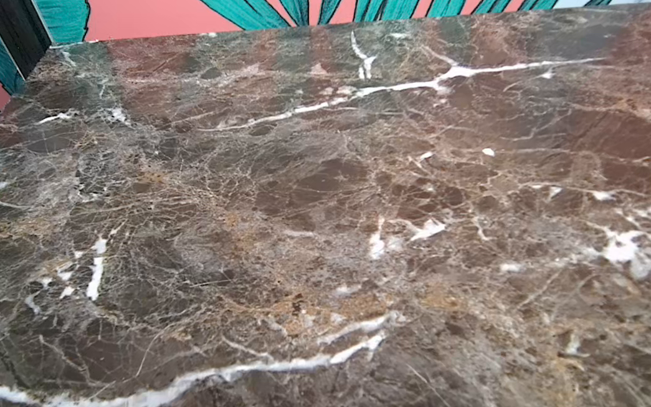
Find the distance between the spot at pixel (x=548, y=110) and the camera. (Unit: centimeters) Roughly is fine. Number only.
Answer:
29
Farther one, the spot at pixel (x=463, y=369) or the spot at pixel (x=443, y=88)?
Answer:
spot at pixel (x=443, y=88)
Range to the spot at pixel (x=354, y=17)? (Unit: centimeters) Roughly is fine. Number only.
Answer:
42
